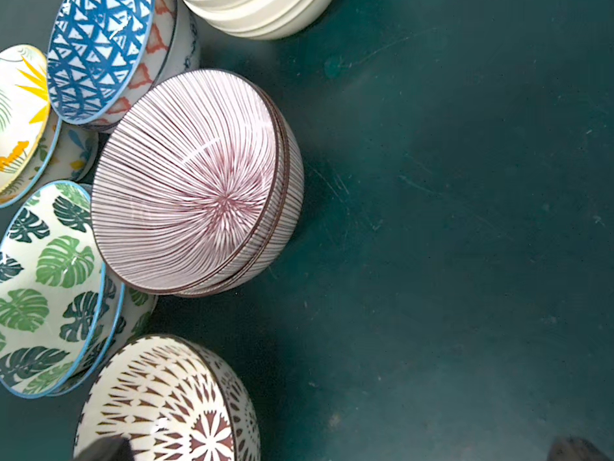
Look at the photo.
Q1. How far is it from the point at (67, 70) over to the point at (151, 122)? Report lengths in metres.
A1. 0.119 m

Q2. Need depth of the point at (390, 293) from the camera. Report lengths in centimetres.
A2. 23.9 cm

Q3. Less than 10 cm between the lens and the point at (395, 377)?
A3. no

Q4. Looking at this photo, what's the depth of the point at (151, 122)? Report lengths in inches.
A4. 10.4 in

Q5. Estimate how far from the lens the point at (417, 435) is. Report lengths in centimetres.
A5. 22.0 cm

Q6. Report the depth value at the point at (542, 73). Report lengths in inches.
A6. 8.7 in

